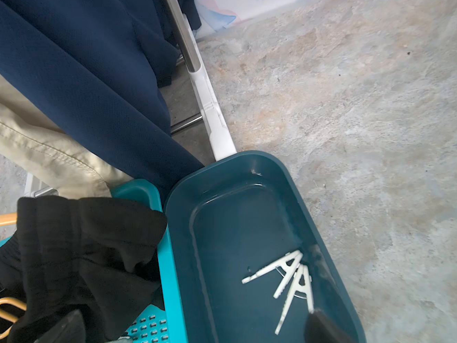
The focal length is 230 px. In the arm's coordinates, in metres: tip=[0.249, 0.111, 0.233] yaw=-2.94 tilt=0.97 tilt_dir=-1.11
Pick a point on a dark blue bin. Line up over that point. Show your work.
Dark blue bin: at (241, 165)
Spot straight below the gripper: (265, 320)
Gap right in the image ≈ -0.006 m
Gap up in the image ≈ 0.175 m
Image right, in the arm's axes = (cos(yaw), sin(yaw)) = (cos(-2.94), sin(-2.94)) = (-0.980, -0.200)
Image up, in the arm's axes = (-sin(yaw), cos(yaw)) = (0.200, -0.980)
Move = gap right × image right + gap up × image up = -0.006 × (-0.980, -0.200) + 0.175 × (0.200, -0.980) = (0.041, -0.170) m
Goal = tip + move = (0.249, 0.111) + (0.041, -0.170) = (0.290, -0.059) m
Length of the move = √(0.041² + (-0.170)²) = 0.175 m
Lined up already (within 0.02 m)? 0.175 ≥ 0.02, so no
